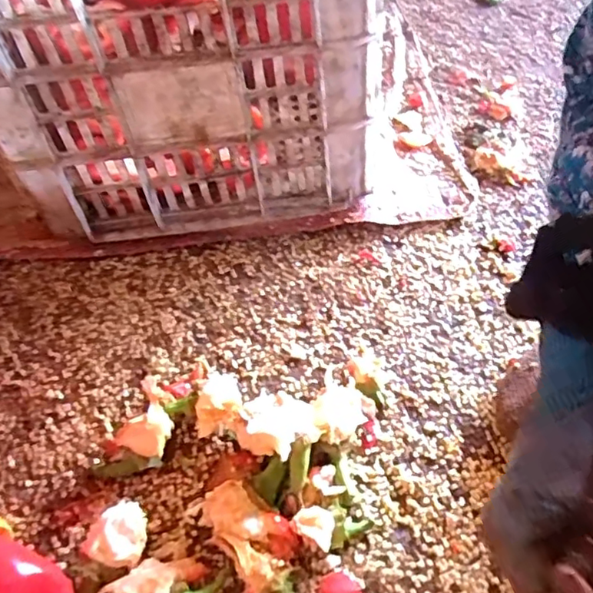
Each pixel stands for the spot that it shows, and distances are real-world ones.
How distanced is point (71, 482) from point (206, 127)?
29.6 cm

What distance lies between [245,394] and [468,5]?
0.709 metres

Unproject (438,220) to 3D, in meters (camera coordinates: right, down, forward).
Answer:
(0.145, -0.078, 0.580)

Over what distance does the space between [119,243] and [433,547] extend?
0.386 meters

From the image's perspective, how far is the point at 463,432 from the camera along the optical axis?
0.452 m

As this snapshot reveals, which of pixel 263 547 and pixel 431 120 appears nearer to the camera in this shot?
pixel 263 547

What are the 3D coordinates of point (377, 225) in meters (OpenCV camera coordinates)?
(0.082, -0.071, 0.574)

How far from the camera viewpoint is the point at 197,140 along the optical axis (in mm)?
505

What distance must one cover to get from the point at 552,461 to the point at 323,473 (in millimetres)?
200

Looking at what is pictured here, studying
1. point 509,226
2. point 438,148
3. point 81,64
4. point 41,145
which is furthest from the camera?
point 438,148

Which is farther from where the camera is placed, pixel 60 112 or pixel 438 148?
pixel 438 148

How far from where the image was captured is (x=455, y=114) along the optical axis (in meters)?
0.683

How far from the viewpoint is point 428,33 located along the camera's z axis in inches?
32.09

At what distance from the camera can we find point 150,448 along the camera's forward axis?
0.438 m

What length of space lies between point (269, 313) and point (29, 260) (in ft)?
0.808

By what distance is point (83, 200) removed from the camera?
55.0 centimetres

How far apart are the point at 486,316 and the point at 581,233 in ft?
0.684

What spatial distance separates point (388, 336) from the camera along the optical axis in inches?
20.08

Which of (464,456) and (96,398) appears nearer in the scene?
(464,456)

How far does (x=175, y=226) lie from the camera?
57.5 cm

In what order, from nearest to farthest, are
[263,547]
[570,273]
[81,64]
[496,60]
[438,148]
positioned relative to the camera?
[570,273], [263,547], [81,64], [438,148], [496,60]

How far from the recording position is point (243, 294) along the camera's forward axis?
55.0 cm

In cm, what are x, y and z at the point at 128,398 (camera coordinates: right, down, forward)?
(-13.3, 8.1, 49.4)
